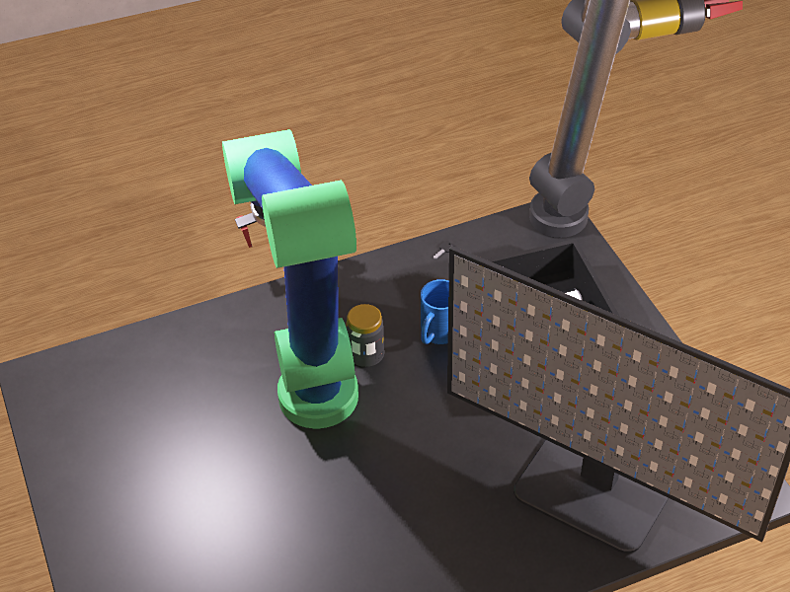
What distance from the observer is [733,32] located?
172.93 inches

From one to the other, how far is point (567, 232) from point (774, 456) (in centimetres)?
78.5

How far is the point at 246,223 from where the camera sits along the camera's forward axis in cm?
229.2

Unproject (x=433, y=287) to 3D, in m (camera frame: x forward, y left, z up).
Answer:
(2.310, -0.067, 0.015)

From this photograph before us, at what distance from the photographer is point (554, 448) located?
2.151 metres

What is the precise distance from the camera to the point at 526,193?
152.34 inches

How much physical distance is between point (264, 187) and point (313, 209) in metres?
0.191

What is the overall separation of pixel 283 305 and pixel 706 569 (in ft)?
4.114

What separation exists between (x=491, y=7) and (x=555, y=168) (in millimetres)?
2233

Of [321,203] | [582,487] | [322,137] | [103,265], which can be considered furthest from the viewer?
[322,137]

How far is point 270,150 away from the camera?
2093mm

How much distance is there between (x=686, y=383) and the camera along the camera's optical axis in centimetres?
181.0

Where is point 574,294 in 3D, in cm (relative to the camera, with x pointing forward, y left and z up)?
(232.2, -31.8, 0.3)

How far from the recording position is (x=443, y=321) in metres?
2.278

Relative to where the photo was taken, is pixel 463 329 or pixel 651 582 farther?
pixel 651 582

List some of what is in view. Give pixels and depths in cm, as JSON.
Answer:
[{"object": "monitor", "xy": [613, 409], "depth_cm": 193.8}, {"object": "jar", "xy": [365, 334], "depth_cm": 222.7}]

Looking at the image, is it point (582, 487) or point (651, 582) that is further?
point (651, 582)

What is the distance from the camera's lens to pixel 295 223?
178.1cm
